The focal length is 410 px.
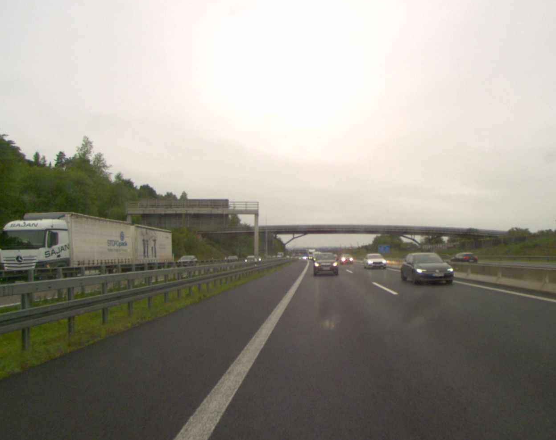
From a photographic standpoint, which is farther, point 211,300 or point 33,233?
point 33,233

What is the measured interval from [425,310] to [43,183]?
45388 millimetres

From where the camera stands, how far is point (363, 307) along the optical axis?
11.9 metres

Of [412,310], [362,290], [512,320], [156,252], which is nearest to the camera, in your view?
[512,320]

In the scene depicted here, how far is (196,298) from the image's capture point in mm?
16531

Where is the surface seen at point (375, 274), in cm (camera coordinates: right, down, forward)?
(707, 391, 2809)

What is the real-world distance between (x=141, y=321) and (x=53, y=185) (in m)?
39.7

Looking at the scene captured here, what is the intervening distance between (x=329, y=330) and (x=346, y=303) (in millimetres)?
4669

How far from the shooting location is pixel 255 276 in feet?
92.6

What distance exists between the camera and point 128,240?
31257 millimetres

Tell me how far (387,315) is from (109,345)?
21.2ft

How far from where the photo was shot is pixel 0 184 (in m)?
37.8

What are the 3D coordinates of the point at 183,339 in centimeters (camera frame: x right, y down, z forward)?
(-186, 245, 826)

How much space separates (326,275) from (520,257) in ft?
138

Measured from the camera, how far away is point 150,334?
9066mm

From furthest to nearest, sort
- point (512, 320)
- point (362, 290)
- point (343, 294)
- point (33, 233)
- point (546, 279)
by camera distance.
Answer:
point (33, 233)
point (362, 290)
point (343, 294)
point (546, 279)
point (512, 320)

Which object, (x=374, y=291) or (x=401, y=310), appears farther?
(x=374, y=291)

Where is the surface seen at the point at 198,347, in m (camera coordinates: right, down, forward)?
(-1.43, 2.39, 7.53)

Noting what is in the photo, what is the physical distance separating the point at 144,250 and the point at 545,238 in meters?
54.3

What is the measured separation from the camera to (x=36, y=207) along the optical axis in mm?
44659

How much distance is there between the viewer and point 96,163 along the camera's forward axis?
208 ft

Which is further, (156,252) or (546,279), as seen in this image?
(156,252)

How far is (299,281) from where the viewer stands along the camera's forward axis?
24.1 metres
